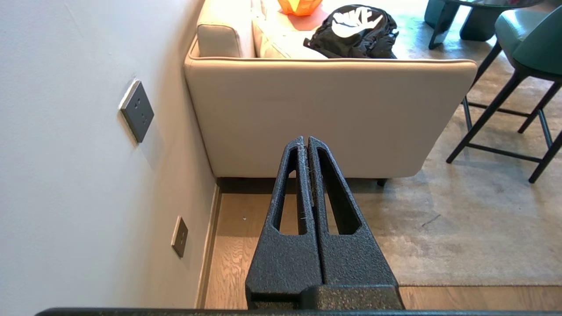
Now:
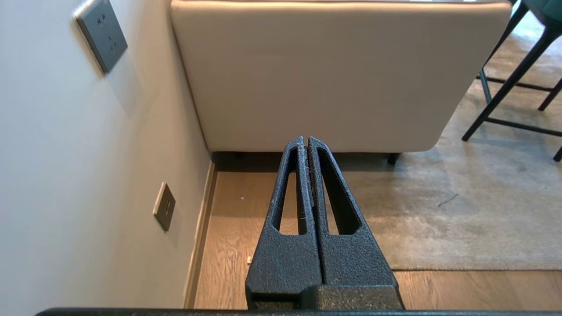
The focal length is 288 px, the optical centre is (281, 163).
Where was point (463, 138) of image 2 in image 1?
[447, 161]
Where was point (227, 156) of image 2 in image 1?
[230, 179]
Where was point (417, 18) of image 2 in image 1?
[396, 74]
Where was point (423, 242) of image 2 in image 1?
[407, 260]
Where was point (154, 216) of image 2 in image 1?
[172, 246]
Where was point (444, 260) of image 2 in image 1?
[425, 276]
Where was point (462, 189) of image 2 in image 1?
[444, 210]
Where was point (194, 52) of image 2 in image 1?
[204, 99]
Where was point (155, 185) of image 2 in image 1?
[172, 219]
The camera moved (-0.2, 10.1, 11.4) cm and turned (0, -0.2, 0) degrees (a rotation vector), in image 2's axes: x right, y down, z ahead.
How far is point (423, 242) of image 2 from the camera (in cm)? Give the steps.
Match in image 1: (407, 260)
Lens distortion: small
Without the rotation = (407, 260) rotated by (0, 0.2, 0) degrees = (408, 260)
Shift in y = 260 - 242 = 18 px
Pixels from centre = 260 - 163 = 97 px
Depth = (focal length × move down - pixels from centre × move ahead) / shift = (288 × 10.1 - 97 × 11.4) / 18 = (2908.8 - 1105.8) / 18 = 1803 / 18 = 100.2 cm
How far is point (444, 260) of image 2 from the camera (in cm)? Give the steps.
Match in image 1: (425, 276)
Lens distortion: small
Without the rotation = (425, 276) rotated by (0, 0.2, 0) degrees = (426, 276)
Shift in x = 426 - 444 = -18 px
Pixels from centre = 426 - 281 = 145 px
Depth = (focal length × move right - pixels from centre × move ahead) / shift = (288 × (-0.2) - 145 × 11.4) / (-18) = (-57.6 - 1653) / (-18) = -1710.6 / (-18) = 95.0 cm
